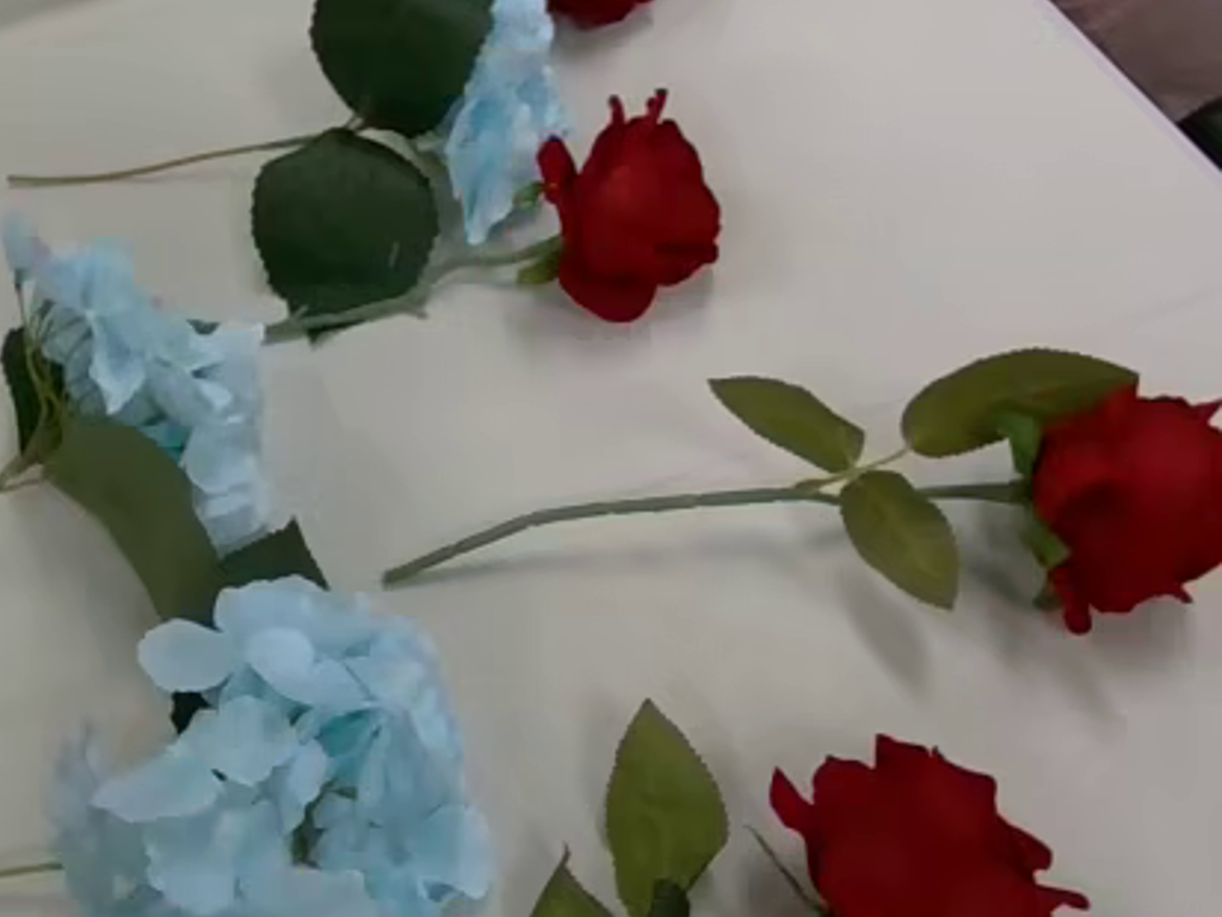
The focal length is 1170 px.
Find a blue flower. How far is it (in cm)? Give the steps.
Pixel: (96, 320)
Opposite edges: (15, 219), (258, 457)
Size in the image = √((258 − 15)² + (457 − 219)²) = 340 px
True size ≈ 13.6 cm
Distance = focal length × true size / size in the image = 1170 × 13.6 / 340 = 46.8 cm
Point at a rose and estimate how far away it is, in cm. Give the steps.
Pixel: (1131, 498)
Opposite edges: (1127, 388), (1127, 610)
Size in the image = 610 − 388 = 222 px
True size ≈ 7.5 cm
Distance = focal length × true size / size in the image = 1170 × 7.5 / 222 = 39.5 cm
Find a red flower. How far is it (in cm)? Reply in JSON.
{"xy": [924, 880], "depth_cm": 33.0}
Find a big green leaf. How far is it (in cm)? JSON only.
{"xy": [971, 406], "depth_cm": 40.4}
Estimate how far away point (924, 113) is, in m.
0.57
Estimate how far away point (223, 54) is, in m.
0.67
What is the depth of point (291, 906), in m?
0.33
